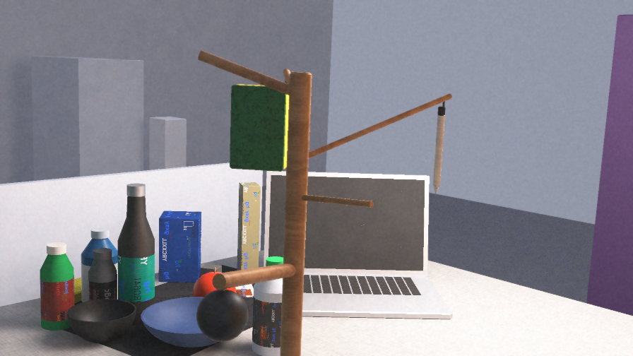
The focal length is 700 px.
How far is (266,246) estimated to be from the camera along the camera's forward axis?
145.7cm

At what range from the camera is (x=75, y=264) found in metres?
1.65

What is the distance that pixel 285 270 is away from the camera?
2.180 ft

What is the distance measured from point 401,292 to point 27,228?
83.4 centimetres

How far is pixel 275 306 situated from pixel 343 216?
447mm

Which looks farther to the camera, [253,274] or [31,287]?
[31,287]

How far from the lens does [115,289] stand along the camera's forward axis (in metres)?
1.18

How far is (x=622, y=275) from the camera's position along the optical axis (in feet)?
6.74

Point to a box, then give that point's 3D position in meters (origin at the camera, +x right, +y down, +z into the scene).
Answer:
(179, 246), at (-0.269, 0.136, 1.387)

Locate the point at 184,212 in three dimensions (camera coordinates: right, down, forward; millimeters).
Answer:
(-267, 71, 1428)

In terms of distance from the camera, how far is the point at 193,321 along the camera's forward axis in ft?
3.85

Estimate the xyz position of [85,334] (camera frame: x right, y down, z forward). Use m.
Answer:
(-0.349, 0.236, 1.065)

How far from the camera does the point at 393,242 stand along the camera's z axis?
147.3 cm

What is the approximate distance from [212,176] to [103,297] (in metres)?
0.77

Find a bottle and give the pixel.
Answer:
(56, 287)

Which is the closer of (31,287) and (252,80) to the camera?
(252,80)

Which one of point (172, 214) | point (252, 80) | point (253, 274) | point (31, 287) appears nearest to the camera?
point (253, 274)

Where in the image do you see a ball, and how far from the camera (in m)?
(222, 315), 0.563 m

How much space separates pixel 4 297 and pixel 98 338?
1.928 feet

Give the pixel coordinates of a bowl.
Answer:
(102, 313)

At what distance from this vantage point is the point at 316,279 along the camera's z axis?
4.634 ft
